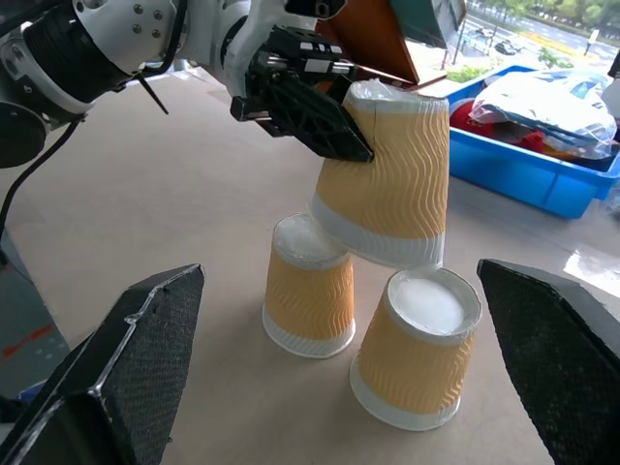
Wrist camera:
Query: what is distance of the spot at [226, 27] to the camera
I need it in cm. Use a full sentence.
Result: The estimated depth of the spot at [226, 27] from the camera is 24.9 centimeters.
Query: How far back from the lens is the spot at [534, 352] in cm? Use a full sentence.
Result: The range from the camera to the spot at [534, 352] is 7.7 centimeters.
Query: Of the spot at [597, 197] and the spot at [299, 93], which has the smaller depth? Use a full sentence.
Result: In this photo, of the spot at [597, 197] and the spot at [299, 93], the one closer to the camera is the spot at [299, 93].
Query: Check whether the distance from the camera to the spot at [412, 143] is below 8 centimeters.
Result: No.
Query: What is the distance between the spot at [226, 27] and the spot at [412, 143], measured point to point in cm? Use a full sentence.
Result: A straight line from the spot at [226, 27] to the spot at [412, 143] would be 15.3 centimeters long.
